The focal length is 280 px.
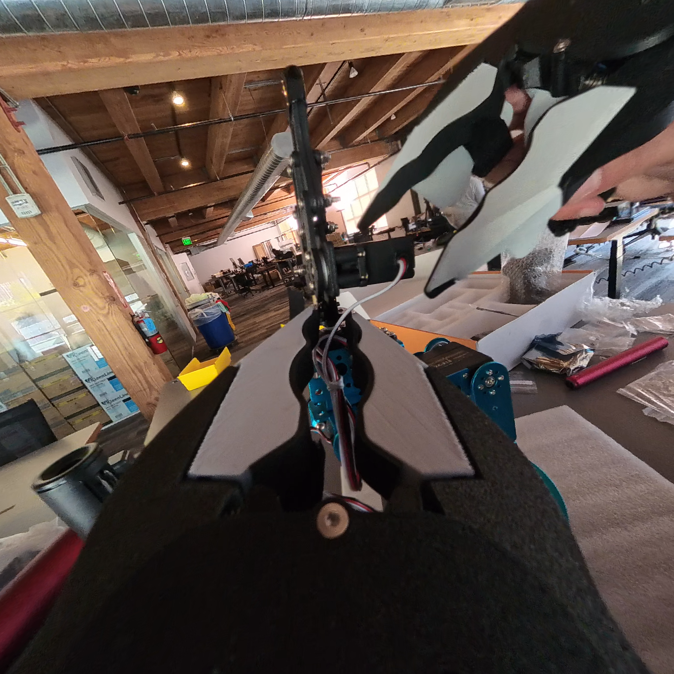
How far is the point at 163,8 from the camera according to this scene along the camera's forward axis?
1.632 meters

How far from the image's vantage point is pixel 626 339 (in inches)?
17.72

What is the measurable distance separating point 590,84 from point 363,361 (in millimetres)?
151

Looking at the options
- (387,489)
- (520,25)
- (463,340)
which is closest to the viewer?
(387,489)

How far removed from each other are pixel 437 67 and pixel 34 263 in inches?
243.63

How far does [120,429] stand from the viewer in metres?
3.397

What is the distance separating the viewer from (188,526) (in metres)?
0.054

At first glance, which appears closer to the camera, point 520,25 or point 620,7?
point 620,7

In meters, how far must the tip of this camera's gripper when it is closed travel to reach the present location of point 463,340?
0.349

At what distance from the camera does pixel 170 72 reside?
2109mm

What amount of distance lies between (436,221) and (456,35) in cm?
183.4

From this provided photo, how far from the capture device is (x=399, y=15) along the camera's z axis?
101.78 inches

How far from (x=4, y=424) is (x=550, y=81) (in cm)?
281.1

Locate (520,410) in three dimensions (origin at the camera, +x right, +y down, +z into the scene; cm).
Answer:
(25.6, 10.3, 39.4)

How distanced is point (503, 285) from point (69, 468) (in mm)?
766

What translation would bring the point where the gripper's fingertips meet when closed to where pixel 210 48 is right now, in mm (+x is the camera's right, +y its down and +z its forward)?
(-919, -2077, 1900)

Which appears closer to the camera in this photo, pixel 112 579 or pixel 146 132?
pixel 112 579

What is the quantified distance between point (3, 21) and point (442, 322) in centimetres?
257.4

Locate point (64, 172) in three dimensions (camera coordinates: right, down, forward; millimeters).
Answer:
(-2840, -1708, 2942)

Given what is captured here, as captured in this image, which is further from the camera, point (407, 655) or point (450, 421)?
point (450, 421)

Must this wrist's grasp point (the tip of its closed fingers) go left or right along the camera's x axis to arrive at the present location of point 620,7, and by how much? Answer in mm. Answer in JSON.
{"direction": "right", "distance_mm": 111}

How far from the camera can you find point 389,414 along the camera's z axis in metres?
0.077

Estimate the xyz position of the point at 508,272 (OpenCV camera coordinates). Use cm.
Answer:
(38.1, -14.3, 62.9)

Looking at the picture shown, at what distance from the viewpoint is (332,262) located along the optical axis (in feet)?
0.417

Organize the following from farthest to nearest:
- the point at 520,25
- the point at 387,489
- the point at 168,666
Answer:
1. the point at 520,25
2. the point at 387,489
3. the point at 168,666

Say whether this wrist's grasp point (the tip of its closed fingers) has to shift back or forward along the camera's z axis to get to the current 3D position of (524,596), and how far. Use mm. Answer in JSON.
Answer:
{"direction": "back", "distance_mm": 110}

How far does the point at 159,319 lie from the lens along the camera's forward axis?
4.232 m
